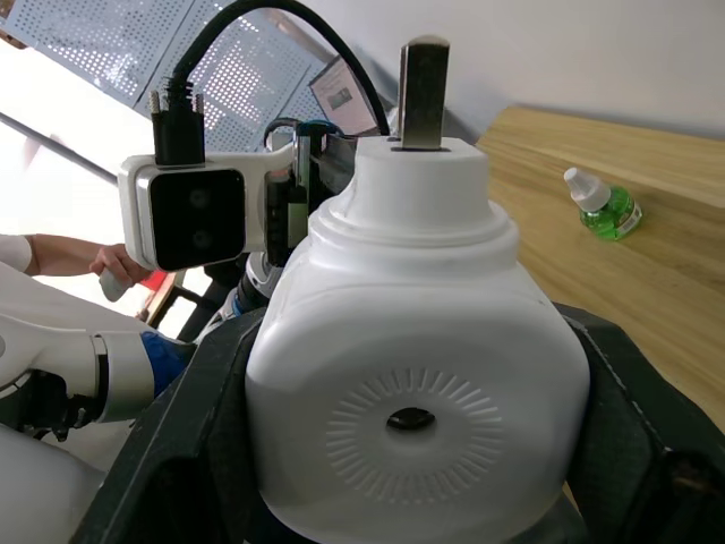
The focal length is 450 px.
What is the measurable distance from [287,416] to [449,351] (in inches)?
1.08

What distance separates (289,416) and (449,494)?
3.3cm

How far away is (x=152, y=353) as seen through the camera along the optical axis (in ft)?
1.141

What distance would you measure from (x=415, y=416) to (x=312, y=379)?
0.021 metres

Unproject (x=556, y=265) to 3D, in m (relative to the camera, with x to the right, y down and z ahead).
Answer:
(0.224, -0.004, 0.505)

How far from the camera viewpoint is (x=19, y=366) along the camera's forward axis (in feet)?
0.952

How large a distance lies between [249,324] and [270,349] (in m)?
0.018

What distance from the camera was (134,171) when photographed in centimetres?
18.0

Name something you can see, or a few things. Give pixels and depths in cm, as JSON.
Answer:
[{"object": "spare bottle", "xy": [600, 205], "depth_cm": 42.3}]

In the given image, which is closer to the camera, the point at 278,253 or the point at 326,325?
the point at 326,325

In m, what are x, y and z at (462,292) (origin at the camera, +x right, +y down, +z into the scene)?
(0.015, 0.004, 0.066)

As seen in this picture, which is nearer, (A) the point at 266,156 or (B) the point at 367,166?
(B) the point at 367,166

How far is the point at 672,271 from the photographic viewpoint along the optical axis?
39.0cm

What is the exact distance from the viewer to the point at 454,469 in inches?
2.99

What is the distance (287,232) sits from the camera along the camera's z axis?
0.201m

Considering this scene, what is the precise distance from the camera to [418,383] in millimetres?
69

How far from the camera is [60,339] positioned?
31.5cm
